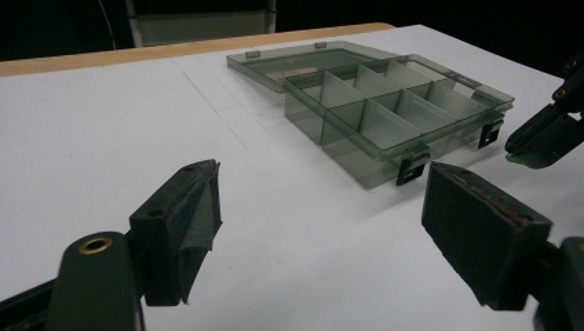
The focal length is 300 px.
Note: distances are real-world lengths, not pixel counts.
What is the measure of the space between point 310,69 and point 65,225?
1.052 ft

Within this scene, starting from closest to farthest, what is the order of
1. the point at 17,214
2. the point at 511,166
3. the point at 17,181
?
the point at 17,214
the point at 17,181
the point at 511,166

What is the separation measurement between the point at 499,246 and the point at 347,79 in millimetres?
284

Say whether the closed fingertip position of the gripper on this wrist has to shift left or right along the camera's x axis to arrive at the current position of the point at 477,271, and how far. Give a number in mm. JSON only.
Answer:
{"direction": "right", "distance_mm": 38}

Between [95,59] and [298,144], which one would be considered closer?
[298,144]

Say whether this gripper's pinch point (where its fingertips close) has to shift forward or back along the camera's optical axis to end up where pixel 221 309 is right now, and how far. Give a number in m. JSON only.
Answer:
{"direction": "forward", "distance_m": 0.044}

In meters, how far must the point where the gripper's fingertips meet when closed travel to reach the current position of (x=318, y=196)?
0.12

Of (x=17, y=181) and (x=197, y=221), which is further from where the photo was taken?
(x=17, y=181)

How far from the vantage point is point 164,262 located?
65 mm

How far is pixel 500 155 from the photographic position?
29.6 cm

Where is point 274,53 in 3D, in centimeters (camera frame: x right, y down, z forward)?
(-2.6, -16.2, 42.9)

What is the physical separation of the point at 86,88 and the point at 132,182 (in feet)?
0.56

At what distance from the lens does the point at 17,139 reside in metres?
0.24

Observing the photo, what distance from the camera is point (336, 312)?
16.2cm

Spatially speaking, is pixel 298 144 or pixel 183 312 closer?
pixel 183 312

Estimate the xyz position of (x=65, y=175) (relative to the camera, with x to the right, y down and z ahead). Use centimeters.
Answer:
(-16.8, 0.7, 21.9)

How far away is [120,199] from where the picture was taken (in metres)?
0.21

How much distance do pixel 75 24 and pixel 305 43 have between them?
1376mm

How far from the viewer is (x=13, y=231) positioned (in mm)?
181

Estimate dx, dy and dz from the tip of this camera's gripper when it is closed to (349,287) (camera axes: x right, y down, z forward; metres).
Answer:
(0.023, 0.063, 0.060)

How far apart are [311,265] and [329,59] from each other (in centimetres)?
33.5

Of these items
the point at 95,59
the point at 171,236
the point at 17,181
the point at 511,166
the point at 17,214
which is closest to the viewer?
the point at 171,236

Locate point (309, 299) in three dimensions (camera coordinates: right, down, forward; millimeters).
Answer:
(9, 74, 166)

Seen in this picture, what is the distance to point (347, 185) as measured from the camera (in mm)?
241

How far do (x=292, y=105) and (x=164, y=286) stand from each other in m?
0.24

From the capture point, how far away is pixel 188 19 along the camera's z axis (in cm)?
154.6

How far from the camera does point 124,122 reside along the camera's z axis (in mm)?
278
